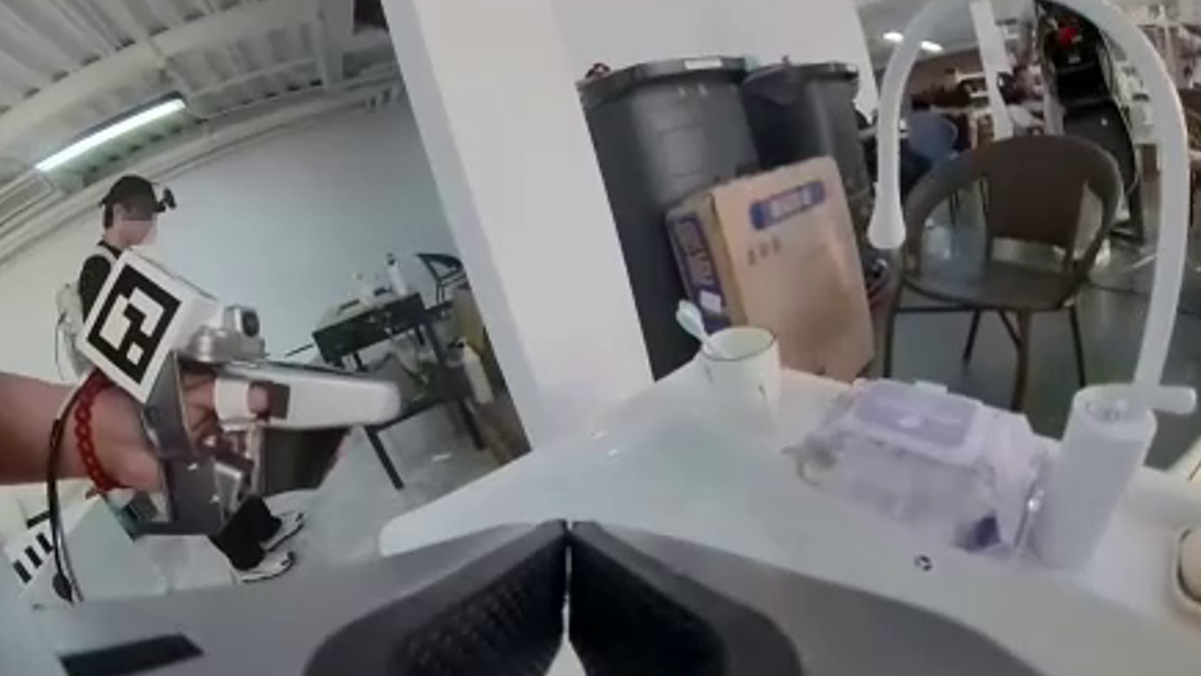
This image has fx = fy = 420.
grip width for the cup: 7.4 cm
